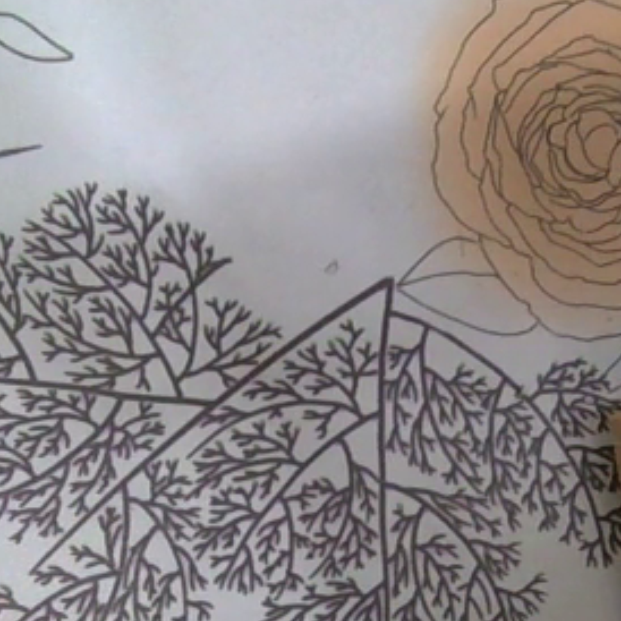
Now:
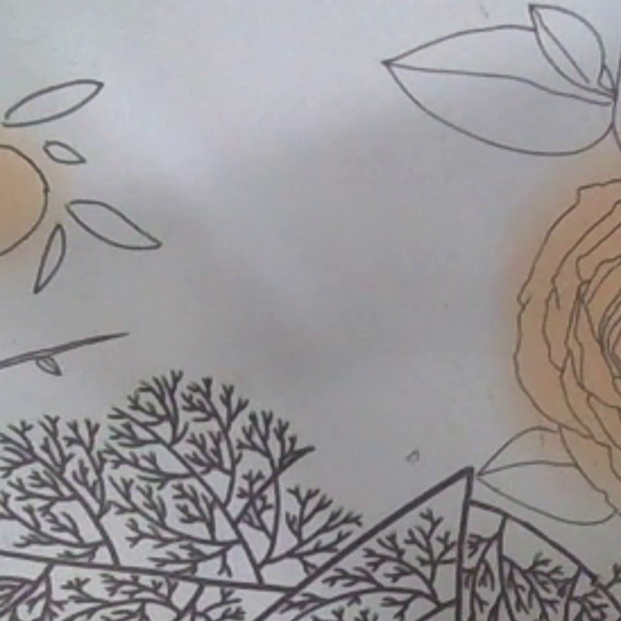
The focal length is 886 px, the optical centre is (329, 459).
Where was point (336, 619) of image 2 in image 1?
[257, 433]
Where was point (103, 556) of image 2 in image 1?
[19, 371]
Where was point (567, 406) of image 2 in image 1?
[487, 216]
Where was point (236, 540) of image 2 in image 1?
[155, 353]
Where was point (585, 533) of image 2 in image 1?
[508, 344]
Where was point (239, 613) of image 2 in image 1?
[158, 427]
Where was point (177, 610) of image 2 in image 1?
[96, 425]
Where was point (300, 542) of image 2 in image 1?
[219, 355]
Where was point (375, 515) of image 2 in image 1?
[294, 327]
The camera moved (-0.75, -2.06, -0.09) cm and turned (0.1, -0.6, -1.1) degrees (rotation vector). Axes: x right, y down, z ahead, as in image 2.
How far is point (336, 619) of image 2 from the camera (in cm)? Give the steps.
Match in image 1: (257, 433)
Lens distortion: small
Corrected for the turn = (257, 433) rotated by (-0.1, 0.6, 1.1) degrees = (267, 433)
Parallax in y = 433 - 619 = -186 px
Pixels from centre = 433 - 459 = -26 px
Depth = (focal length * move down - pixels from centre * move ahead) / parallax = (886 * (-2.06) - (-26) * (-0.09)) / (-186) = (-1825.16 - 2.34) / (-186) = -1827.5 / (-186) = 9.8 cm
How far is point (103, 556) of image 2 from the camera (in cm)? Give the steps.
Match in image 1: (19, 371)
Lens distortion: small
Corrected for the turn = (19, 371) rotated by (-0.1, 0.6, 1.1) degrees = (31, 367)
Parallax in y = 367 - 556 = -189 px
Pixels from centre = 367 - 459 = -92 px
Depth = (focal length * move down - pixels from centre * move ahead) / parallax = (886 * (-2.06) - (-92) * (-0.09)) / (-189) = (-1825.16 - 8.28) / (-189) = -1833.44 / (-189) = 9.7 cm
